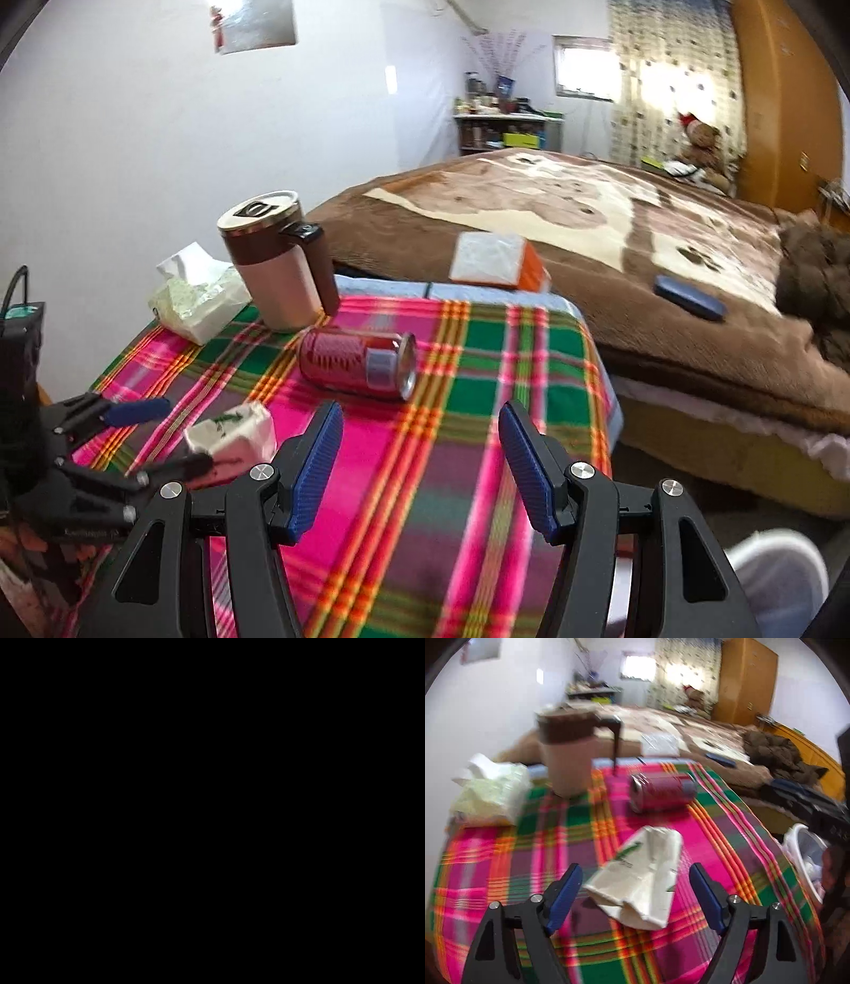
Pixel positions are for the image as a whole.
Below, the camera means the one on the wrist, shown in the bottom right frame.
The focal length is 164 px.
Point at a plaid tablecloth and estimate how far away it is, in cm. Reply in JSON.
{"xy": [518, 850], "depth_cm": 16.0}
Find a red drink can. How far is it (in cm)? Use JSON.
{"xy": [661, 795], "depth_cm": 20.0}
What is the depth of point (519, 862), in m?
0.150
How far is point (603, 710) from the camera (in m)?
1.086
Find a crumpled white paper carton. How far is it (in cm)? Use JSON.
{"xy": [637, 877], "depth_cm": 13.3}
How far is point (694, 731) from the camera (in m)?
0.943
